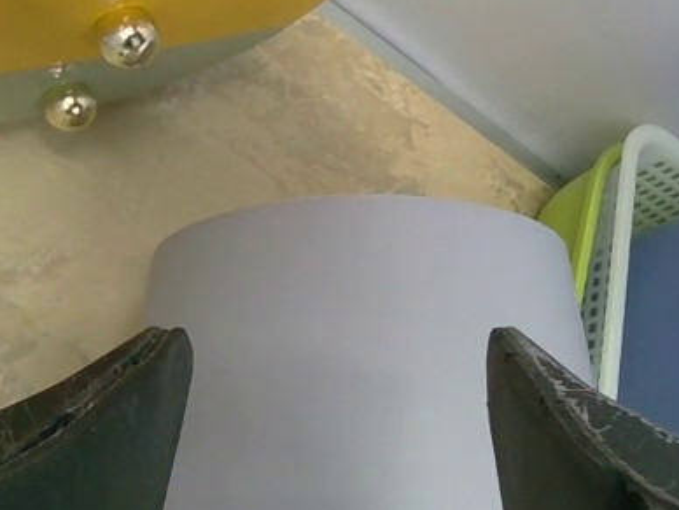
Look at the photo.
1. From where this photo was taken, how far away is the surface at <375, 244> in m? Format: JSON
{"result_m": 0.257}
2. What's the distance between the surface at <555, 484> and the surface at <184, 141> in m? Format: JSON
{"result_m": 0.367}
3. Which is further into the scene, the surface at <555, 484> or the surface at <184, 141>? Format: JSON
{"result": "surface at <184, 141>"}
4. What's the range from the camera to the surface at <149, 223> in m? Format: JSON
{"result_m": 0.410}
5. Distance from camera to the surface at <165, 44>: does it exceed 0.25 metres? Format: JSON
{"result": true}
6. The surface at <370, 447> — depth in m? Format: JSON
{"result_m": 0.230}
7. How far off is the surface at <186, 142> from whoever took this picture in m? Format: JSON
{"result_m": 0.429}
